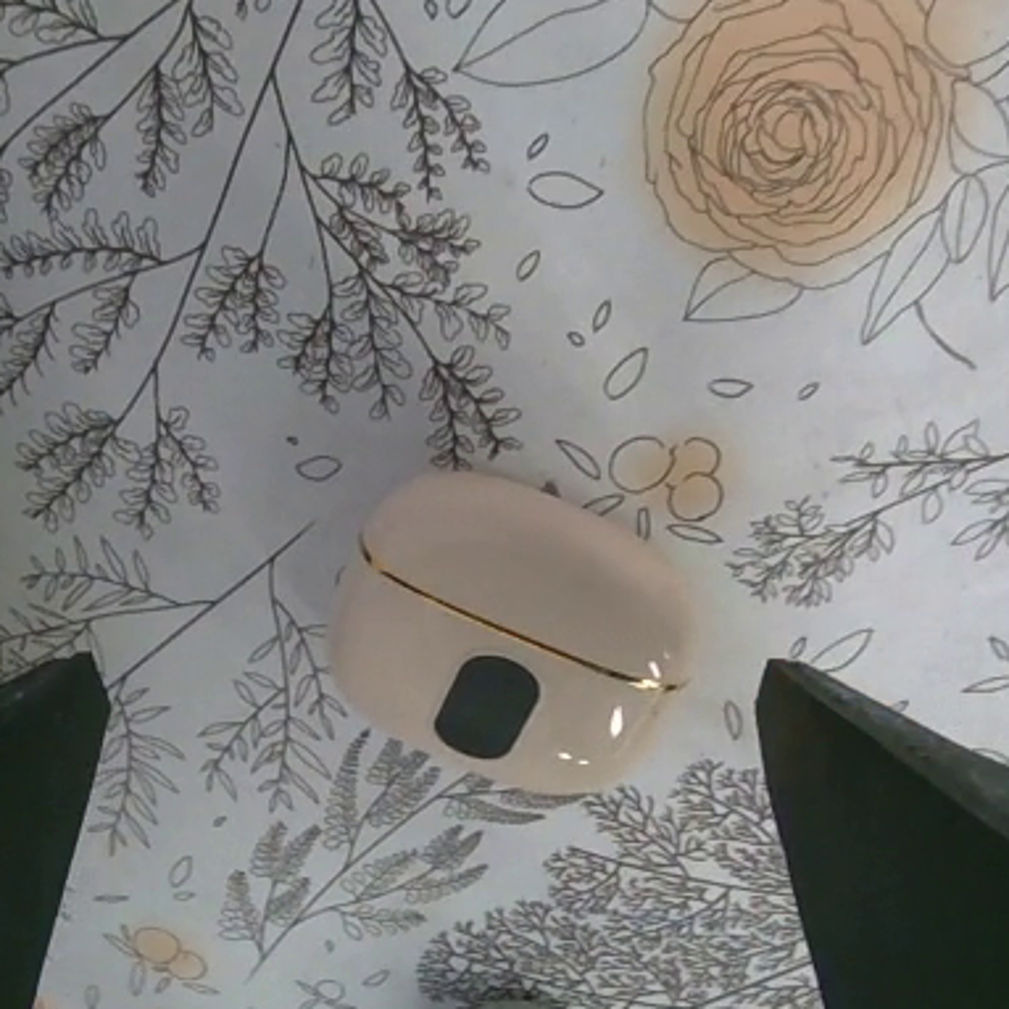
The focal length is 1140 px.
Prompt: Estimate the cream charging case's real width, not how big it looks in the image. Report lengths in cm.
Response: 5.0 cm

